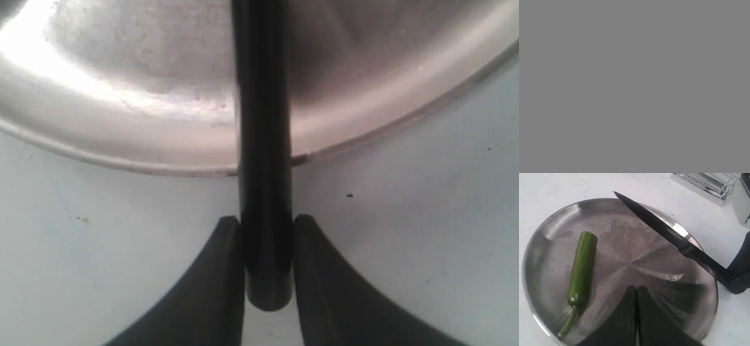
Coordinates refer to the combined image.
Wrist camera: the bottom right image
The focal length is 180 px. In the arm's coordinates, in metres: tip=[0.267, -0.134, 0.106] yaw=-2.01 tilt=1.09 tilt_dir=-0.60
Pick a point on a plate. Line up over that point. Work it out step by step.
Plate: at (540, 245)
Going straight down, the gripper lands at: (610, 336)
Error right in the image ≈ -0.098 m
Error up in the image ≈ 0.100 m
Image right, in the arm's axes = (cos(yaw), sin(yaw)) = (cos(-2.01), sin(-2.01)) = (-0.425, -0.905)
Image up, in the arm's axes = (-sin(yaw), cos(yaw)) = (0.905, -0.425)
Move = error right * image right + error up * image up = -0.098 * (-0.425, -0.905) + 0.100 * (0.905, -0.425) = (0.132, 0.046) m
Goal = tip + move = (0.267, -0.134) + (0.132, 0.046) = (0.399, -0.088) m
Distance to move = sqrt(0.132^2 + 0.046^2) = 0.140 m
Lined up to begin with (within 0.02 m)? 0.140 >= 0.02, so no
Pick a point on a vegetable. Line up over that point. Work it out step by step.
Vegetable: at (582, 268)
Going straight down, the gripper lands at: (610, 336)
Error right in the image ≈ -0.042 m
Error up in the image ≈ 0.068 m
Image right, in the arm's axes = (cos(yaw), sin(yaw)) = (cos(-2.01), sin(-2.01)) = (-0.425, -0.905)
Image up, in the arm's axes = (-sin(yaw), cos(yaw)) = (0.905, -0.425)
Move = error right * image right + error up * image up = -0.042 * (-0.425, -0.905) + 0.068 * (0.905, -0.425) = (0.079, 0.009) m
Goal = tip + move = (0.267, -0.134) + (0.079, 0.009) = (0.346, -0.125) m
Distance to move = sqrt(0.079^2 + 0.009^2) = 0.080 m
Lined up to begin with (within 0.02 m)? 0.080 >= 0.02, so no
